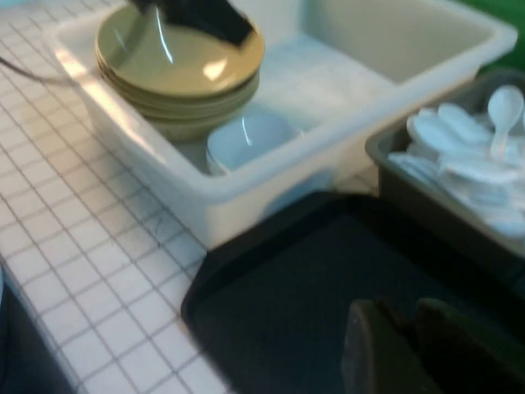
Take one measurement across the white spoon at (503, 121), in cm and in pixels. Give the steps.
Physical size ~ 3.1 cm
Endpoints: (489, 116), (514, 126)
Size in pixels = sqrt((514 - 489)**2 + (126 - 116)**2) = 27 px
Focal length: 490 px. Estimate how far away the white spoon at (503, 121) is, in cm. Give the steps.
Depth = focal length * physical size / size in pixels = 490 * 3.1 / 27 = 56.3 cm
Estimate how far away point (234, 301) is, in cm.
53.3
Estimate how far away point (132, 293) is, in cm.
55.4
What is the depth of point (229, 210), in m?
0.51
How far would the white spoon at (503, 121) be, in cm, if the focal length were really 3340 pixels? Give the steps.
Depth = focal length * physical size / size in pixels = 3340 * 3.1 / 27 = 383.5 cm
